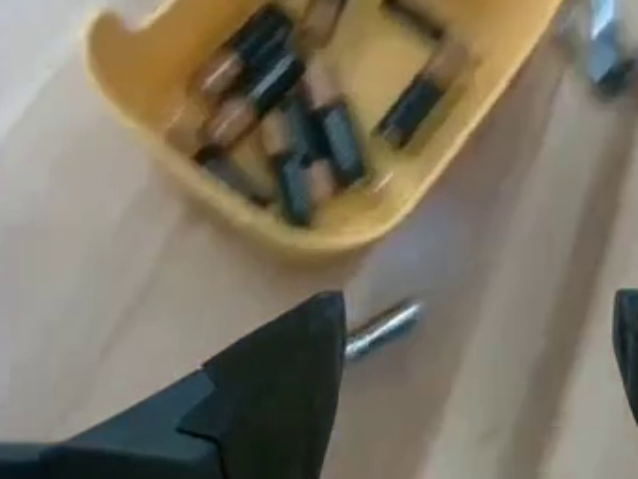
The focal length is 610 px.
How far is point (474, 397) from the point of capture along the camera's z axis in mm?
220

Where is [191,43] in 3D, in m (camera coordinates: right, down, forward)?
(-0.044, -0.070, 0.225)

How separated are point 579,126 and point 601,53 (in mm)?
41

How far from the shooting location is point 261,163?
0.767 ft

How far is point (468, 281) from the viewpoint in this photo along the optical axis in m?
0.23

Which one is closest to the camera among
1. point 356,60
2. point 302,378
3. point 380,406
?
point 302,378

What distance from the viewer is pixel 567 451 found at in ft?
0.71

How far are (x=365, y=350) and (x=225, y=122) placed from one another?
0.319 ft

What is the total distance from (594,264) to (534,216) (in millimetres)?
33

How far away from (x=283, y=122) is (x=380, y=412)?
0.11 m

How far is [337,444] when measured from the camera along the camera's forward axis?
0.21 metres

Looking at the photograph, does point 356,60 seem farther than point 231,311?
Yes

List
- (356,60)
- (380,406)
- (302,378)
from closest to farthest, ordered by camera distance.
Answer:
(302,378) < (380,406) < (356,60)

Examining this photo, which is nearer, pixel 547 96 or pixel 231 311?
pixel 231 311

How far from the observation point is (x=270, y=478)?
7.2cm

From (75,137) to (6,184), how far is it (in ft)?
0.09

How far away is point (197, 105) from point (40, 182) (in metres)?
0.06

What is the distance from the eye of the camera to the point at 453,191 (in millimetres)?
242

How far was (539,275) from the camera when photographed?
236mm

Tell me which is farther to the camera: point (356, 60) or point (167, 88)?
point (356, 60)

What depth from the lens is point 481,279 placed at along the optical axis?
233 millimetres

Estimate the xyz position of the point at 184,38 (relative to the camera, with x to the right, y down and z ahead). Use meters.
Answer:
(-0.046, -0.070, 0.221)

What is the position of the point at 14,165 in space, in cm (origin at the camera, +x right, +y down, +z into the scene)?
(-10.2, -2.6, 22.7)
